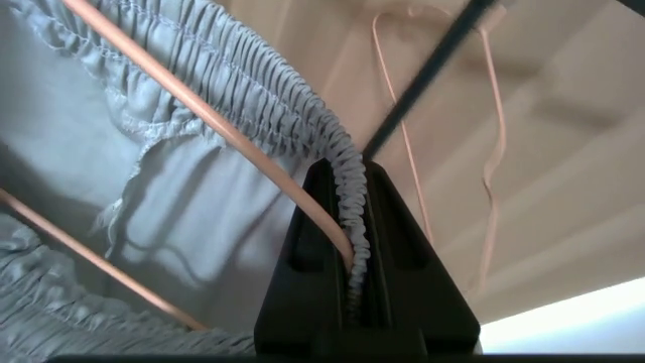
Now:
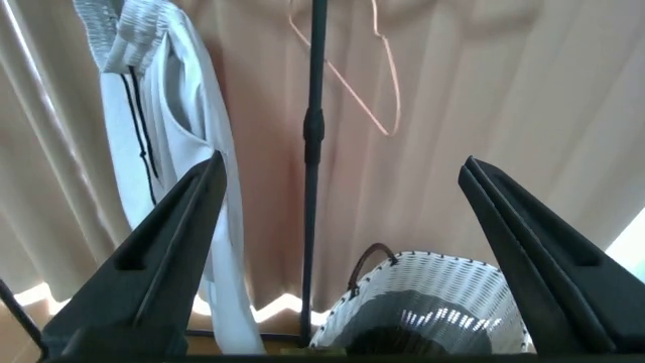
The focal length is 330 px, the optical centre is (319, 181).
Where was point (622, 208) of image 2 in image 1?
[571, 288]
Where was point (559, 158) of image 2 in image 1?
[546, 236]
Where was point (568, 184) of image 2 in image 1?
[541, 257]
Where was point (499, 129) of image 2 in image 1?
[510, 193]
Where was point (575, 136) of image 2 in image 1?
[571, 226]
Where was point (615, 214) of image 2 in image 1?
[562, 290]
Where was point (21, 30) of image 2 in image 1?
out of view
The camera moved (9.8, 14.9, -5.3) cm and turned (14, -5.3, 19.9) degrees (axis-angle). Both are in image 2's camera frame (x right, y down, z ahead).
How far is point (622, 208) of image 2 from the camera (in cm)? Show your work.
Match in image 1: (571, 288)
Lens distortion: small
Corrected for the turn = (571, 288) rotated by (-14, 5.3, -19.9) degrees = (689, 279)
Shift in y = 279 - 208 = 71 px
Pixels from centre = 279 - 181 = 98 px
Depth = (focal length * move down - pixels from centre * move ahead) / shift = (330 * 14.9 - 98 * (-5.3)) / 71 = (4917 - (-519.4)) / 71 = 5436.4 / 71 = 76.6 cm
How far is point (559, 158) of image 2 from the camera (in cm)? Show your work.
Match in image 1: (546, 236)
Lens distortion: small
Corrected for the turn = (546, 236) rotated by (-14, 5.3, -19.9) degrees = (626, 230)
Shift in y = 230 - 158 = 72 px
Pixels from centre = 230 - 181 = 49 px
Depth = (focal length * move down - pixels from centre * move ahead) / shift = (330 * 14.9 - 49 * (-5.3)) / 72 = (4917 - (-259.7)) / 72 = 5176.7 / 72 = 71.9 cm
